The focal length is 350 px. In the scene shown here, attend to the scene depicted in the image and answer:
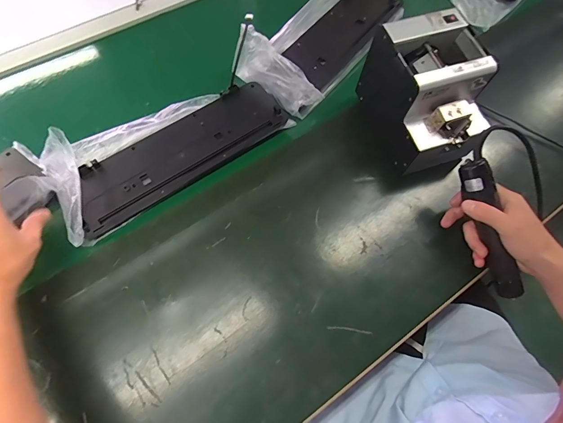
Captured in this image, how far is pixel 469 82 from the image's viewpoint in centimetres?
47.8

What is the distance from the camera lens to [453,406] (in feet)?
1.146

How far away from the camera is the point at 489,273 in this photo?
1.621 ft

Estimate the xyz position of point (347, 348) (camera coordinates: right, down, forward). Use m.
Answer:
(0.087, 0.182, 0.459)

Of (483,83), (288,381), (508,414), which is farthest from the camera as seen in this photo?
(483,83)

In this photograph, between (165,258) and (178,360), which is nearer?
(178,360)

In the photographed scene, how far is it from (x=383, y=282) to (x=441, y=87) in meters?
0.277

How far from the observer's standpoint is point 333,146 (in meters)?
0.577

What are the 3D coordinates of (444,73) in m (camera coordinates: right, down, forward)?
(0.214, -0.182, 0.458)

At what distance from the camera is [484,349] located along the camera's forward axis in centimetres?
55.4

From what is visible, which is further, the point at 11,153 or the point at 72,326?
the point at 11,153

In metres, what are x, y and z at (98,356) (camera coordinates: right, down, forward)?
(-0.232, 0.184, 0.439)

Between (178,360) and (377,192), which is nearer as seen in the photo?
(178,360)

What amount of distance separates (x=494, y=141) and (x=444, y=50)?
19.3 centimetres

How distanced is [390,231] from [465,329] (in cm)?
24.2

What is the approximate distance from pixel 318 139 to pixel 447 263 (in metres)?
0.276

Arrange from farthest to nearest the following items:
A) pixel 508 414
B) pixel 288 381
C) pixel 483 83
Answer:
pixel 483 83 → pixel 288 381 → pixel 508 414

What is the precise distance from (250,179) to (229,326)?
0.218 m

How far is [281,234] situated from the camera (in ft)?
1.685

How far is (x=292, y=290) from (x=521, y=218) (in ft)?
1.036

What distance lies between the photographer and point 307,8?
663 mm

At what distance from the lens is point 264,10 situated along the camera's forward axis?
118.2 centimetres

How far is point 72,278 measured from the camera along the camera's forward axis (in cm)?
47.1
